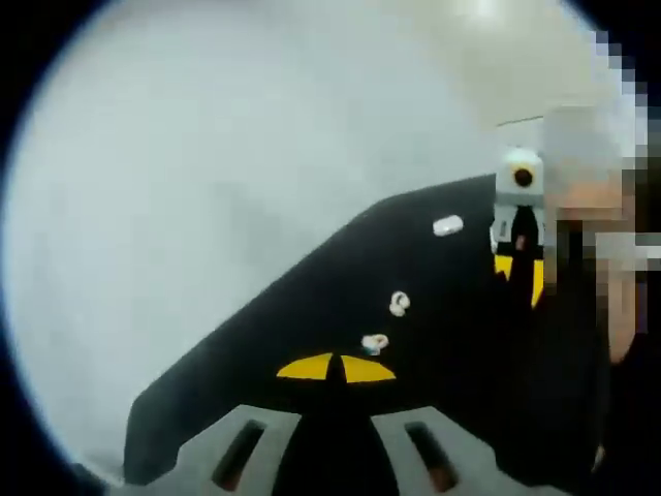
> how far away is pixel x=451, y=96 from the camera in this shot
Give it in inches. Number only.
18.7
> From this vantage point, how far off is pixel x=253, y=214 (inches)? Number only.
22.9
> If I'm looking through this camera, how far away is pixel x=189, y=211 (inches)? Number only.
18.5
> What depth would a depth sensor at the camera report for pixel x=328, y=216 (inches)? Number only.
29.2
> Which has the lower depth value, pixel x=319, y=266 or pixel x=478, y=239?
pixel x=478, y=239
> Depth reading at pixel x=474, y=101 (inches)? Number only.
17.2
